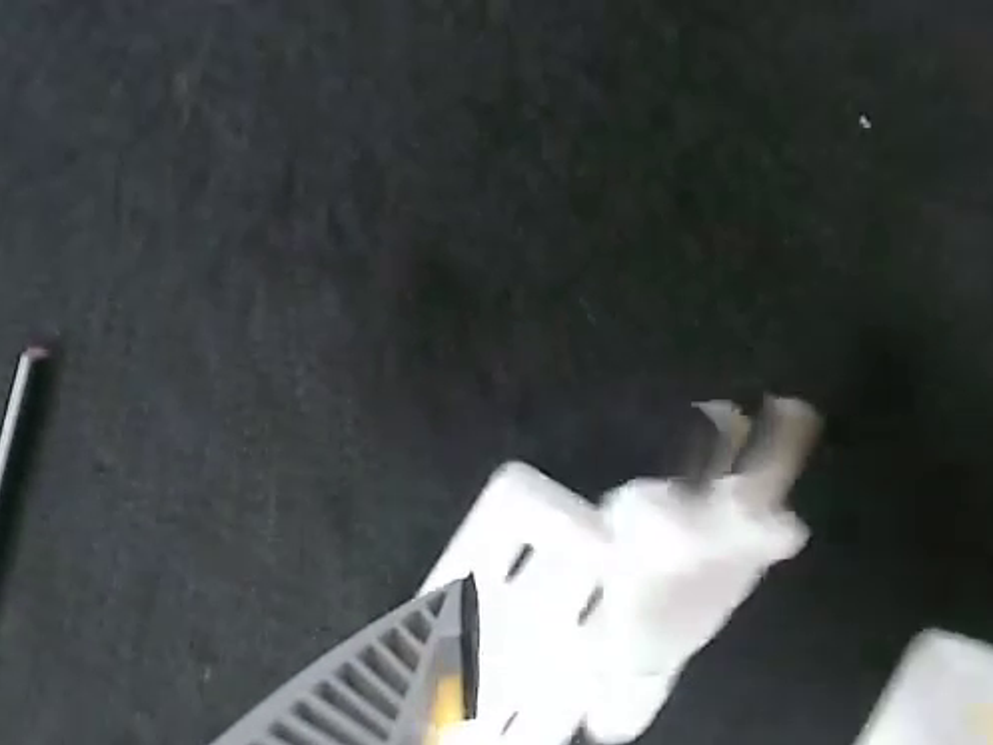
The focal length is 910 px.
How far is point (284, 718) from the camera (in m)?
0.097
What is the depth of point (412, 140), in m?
0.142
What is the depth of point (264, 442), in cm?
15.4
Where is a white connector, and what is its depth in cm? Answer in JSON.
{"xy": [600, 598], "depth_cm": 13.8}
